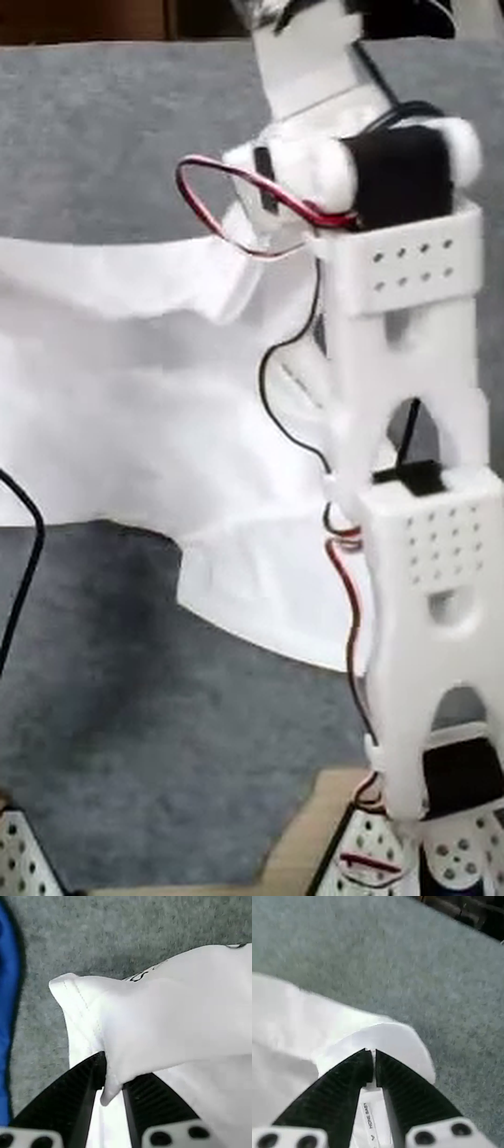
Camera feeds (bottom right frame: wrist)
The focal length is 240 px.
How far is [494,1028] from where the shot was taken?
29.6cm

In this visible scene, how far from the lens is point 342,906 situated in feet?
1.08

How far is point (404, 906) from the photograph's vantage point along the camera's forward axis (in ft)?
1.09

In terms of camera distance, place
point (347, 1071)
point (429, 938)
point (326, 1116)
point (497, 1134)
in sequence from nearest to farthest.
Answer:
point (326, 1116), point (347, 1071), point (497, 1134), point (429, 938)

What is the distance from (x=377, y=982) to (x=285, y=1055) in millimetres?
140

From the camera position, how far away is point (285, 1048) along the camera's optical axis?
275 mm

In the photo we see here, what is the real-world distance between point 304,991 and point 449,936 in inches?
8.12

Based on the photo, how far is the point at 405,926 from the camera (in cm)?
32.4

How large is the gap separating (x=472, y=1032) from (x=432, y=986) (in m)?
0.08

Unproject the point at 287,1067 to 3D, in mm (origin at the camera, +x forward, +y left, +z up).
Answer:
(276, 102, -52)

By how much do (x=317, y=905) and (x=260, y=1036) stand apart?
0.19 metres

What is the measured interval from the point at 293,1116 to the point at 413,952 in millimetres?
273

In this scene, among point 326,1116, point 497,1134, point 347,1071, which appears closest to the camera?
point 326,1116

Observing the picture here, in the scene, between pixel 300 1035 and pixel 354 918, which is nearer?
pixel 300 1035

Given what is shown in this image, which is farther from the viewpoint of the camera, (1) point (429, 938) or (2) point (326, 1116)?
(1) point (429, 938)

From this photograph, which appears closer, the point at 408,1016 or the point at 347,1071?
the point at 347,1071

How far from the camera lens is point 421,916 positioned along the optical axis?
12.94 inches

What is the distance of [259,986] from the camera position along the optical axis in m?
0.31

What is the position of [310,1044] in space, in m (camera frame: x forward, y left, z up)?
(0.273, 0.076, -0.025)

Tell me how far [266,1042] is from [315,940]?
0.471ft

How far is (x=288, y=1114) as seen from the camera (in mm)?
88

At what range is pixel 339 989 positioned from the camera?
0.30 m

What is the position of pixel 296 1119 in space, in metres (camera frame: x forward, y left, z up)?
(0.085, 0.028, -0.034)
